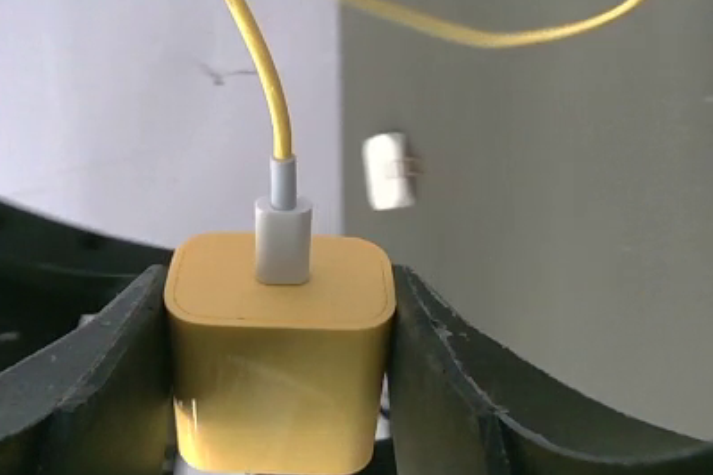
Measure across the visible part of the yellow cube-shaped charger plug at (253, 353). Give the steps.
True span ≈ 3.7 cm
Endpoints: (173, 350), (384, 358)
Span in pixels = √((384 - 173)² + (358 - 350)²) = 211 px
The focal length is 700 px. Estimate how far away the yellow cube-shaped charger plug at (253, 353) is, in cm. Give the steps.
Depth = focal length · true span / span in pixels = 700 · 3.7 / 211 = 12.3 cm
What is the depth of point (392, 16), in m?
0.600
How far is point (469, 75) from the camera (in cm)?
49.7
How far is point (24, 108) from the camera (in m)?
0.713
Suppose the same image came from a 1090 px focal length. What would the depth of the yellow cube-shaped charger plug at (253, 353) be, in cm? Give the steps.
Depth = focal length · true span / span in pixels = 1090 · 3.7 / 211 = 19.1 cm
